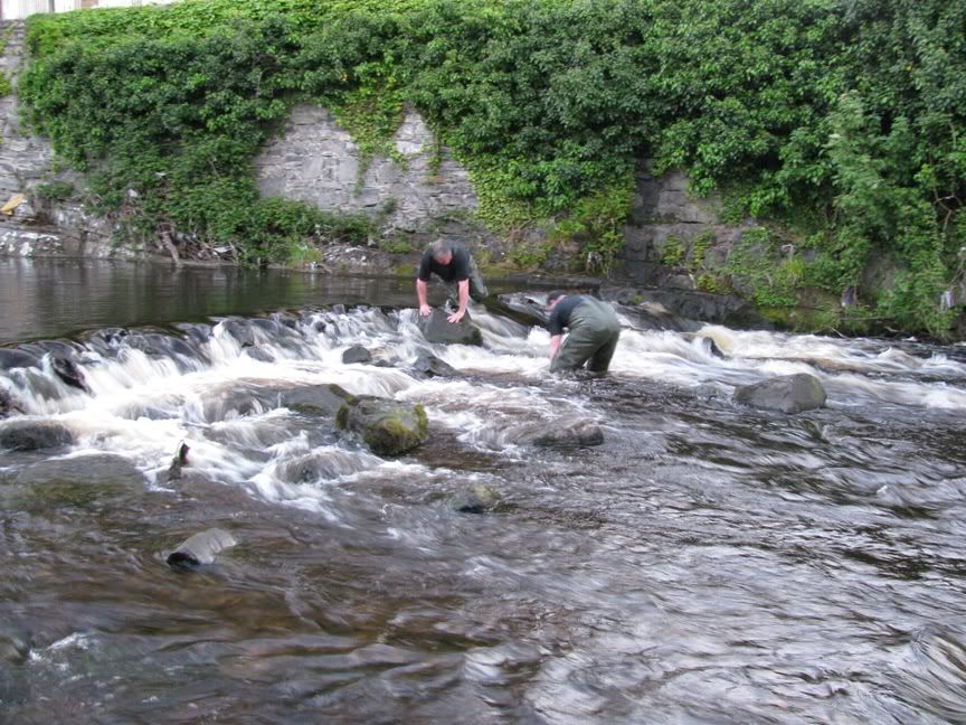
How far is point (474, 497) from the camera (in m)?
6.246
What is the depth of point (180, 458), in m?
6.914
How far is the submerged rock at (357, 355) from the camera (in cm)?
1129.7
